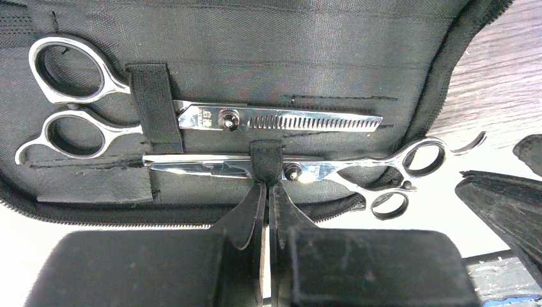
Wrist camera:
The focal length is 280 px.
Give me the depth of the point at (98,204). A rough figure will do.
~14 cm.
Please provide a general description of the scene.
An open black zippered case lies on a pale surface and holds two pairs of silver scissors, one of which has a toothed blade. The scissors are held by black straps and point in opposite directions. Dark gripper fingers extend into view from the bottom edge, and part of another black object is visible at the right.
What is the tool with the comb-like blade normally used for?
It is normally used for thinning hair.
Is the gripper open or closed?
Closed, or nearly so
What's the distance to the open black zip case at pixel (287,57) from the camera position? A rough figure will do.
~11 cm.
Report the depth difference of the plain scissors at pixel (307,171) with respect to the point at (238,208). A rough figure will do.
~4 cm.
